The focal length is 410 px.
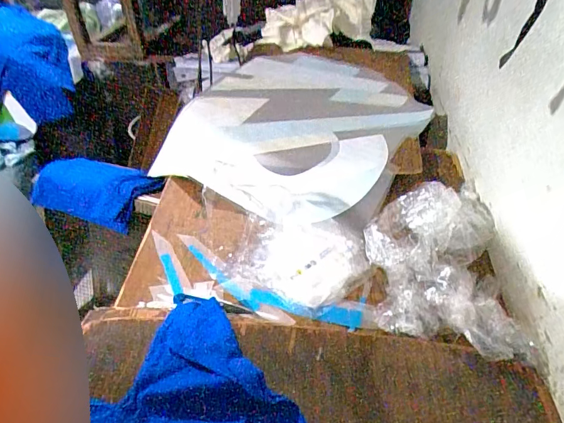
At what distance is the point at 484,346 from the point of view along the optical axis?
536 millimetres

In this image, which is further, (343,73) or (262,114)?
(343,73)

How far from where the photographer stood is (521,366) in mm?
519

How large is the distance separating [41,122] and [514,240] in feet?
5.778

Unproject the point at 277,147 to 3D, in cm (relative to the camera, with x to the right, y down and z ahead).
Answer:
(-0.8, -13.2, 83.9)

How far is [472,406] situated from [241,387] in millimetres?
279

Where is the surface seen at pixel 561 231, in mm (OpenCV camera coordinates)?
(363, 26, 526)

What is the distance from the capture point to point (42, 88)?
1520 millimetres

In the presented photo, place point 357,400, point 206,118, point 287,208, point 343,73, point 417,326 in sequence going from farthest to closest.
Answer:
1. point 343,73
2. point 206,118
3. point 287,208
4. point 417,326
5. point 357,400

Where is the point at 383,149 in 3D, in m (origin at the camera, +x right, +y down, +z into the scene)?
(0.202, -0.125, 0.809)

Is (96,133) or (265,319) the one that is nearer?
(265,319)

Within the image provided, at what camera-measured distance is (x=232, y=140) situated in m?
0.941

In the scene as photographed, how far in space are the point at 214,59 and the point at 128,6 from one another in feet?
1.606

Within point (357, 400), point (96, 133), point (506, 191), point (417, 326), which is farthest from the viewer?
point (96, 133)

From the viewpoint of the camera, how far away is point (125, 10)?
144.6cm

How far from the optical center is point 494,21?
73.7 cm

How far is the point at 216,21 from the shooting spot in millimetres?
1181

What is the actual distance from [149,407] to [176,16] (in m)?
1.233

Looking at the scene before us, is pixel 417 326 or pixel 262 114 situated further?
pixel 262 114

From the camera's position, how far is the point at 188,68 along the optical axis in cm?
123.2

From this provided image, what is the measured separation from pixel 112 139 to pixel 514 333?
174.0cm

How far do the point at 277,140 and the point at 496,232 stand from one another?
45.1 cm

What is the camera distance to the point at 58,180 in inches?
47.35
